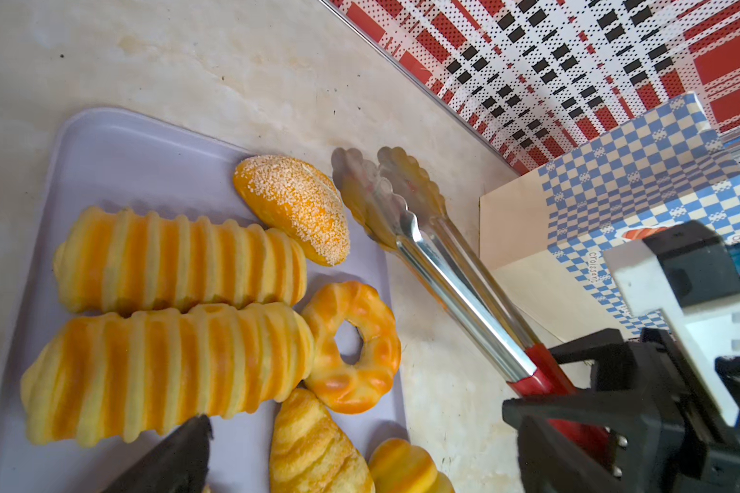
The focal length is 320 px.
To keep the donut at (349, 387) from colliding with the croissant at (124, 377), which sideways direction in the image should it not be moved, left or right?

Left.

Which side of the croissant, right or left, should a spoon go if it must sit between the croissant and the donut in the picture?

Right.

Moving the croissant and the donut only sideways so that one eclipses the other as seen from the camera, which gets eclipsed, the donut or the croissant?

The donut.

